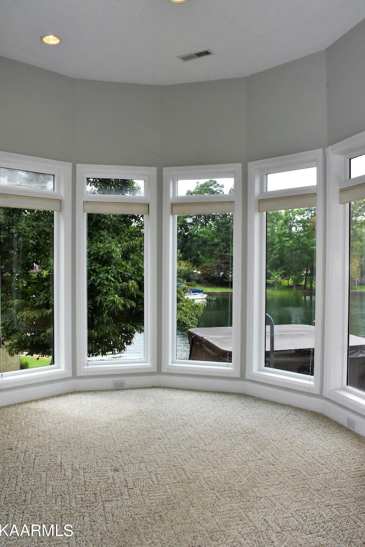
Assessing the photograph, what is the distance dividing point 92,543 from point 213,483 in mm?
859

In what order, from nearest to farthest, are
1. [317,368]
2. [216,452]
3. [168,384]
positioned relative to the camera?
1. [216,452]
2. [317,368]
3. [168,384]

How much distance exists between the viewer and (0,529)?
225 centimetres

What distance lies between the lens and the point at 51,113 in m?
4.37

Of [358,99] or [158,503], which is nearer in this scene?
[158,503]

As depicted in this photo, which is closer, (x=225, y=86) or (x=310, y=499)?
(x=310, y=499)

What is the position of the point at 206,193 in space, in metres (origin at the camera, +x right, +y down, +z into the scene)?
(0.26, -0.86, 4.63)

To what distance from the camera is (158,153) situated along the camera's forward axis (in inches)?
183

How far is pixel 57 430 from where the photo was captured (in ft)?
11.6

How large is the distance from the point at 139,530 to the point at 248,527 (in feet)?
1.89

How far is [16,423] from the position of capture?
145 inches

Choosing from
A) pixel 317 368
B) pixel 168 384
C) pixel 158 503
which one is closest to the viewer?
pixel 158 503

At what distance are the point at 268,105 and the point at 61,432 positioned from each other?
353cm

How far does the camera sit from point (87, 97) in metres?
4.53

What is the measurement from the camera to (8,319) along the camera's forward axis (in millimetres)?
4238

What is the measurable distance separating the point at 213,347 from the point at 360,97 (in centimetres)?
274

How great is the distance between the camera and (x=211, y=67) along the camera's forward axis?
418cm

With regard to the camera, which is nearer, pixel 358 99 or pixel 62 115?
pixel 358 99

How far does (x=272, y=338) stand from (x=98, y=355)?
1869 millimetres

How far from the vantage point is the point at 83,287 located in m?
4.57

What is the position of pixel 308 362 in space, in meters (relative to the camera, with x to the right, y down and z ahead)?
(1.19, 0.84, 4.09)

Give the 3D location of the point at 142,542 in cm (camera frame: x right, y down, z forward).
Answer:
(-20, 134, 215)

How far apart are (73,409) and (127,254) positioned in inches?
66.5
